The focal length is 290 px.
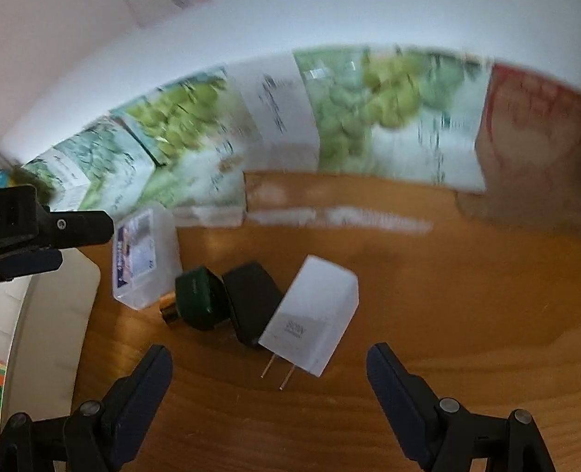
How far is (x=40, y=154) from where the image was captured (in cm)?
32.6

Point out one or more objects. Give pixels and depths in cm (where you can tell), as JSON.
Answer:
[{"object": "clear box", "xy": [143, 258]}, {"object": "black adapter", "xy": [250, 297], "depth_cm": 17.6}, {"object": "white charger", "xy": [310, 316], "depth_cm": 13.2}]

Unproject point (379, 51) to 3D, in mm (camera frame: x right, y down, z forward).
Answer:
(68, -141, 176)

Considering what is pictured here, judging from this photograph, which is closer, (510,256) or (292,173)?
(510,256)

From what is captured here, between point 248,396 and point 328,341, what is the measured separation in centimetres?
7.4

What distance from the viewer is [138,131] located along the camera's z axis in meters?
0.286

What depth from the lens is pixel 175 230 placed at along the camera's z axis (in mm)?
257

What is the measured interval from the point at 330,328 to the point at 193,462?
137mm

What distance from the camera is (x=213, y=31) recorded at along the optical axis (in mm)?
182

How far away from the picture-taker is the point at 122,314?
0.223 meters

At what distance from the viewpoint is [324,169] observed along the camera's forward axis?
255mm

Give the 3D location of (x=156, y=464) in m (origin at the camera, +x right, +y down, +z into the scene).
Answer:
(-0.097, 0.165, 0.142)

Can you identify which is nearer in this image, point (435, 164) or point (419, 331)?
point (419, 331)

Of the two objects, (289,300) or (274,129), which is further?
(274,129)

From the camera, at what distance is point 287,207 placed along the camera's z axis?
24.1cm

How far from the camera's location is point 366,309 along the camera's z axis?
17.9 centimetres

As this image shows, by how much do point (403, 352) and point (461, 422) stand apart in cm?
10.3

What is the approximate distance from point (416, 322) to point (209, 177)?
0.237 meters
